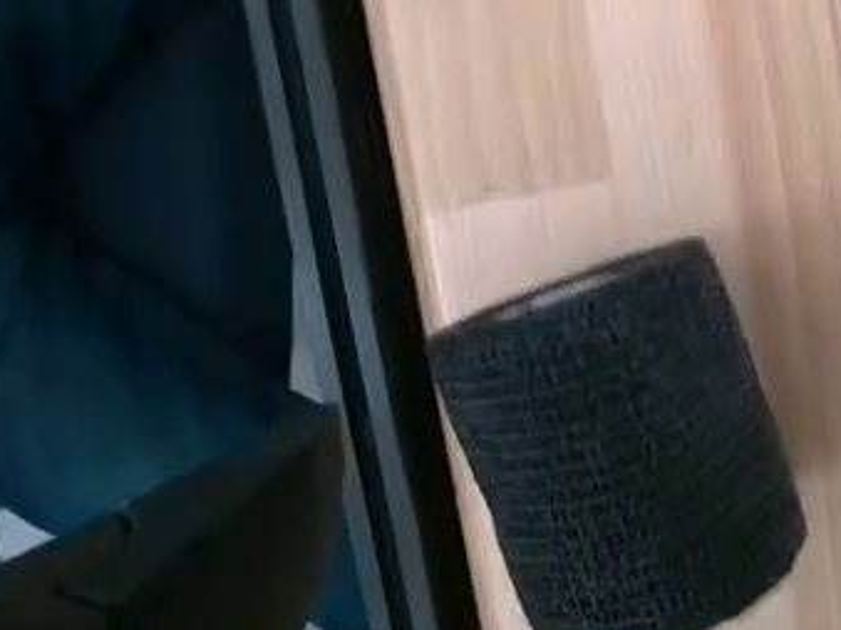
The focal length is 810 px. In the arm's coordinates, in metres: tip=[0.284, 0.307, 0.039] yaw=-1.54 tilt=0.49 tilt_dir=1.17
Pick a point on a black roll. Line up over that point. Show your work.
Black roll: at (599, 383)
Where the gripper would land: (614, 444)
Gap right in the picture ≈ -0.002 m
Gap up in the picture ≈ 0.009 m
Picture right, in the arm's axes = (cos(yaw), sin(yaw)) = (cos(-1.54), sin(-1.54)) = (0.031, -1.000)
Picture up, in the arm's axes = (-sin(yaw), cos(yaw)) = (1.000, 0.031)
Move = gap right × picture right + gap up × picture up = -0.002 × (0.031, -1.000) + 0.009 × (1.000, 0.031) = (0.009, 0.002) m
New position = tip + move = (0.284, 0.307) + (0.009, 0.002) = (0.293, 0.309) m
Length of the move = √(0.009² + 0.002²) = 0.009 m
Lined up already (within 0.02 m)? 0.009 < 0.02, so yes
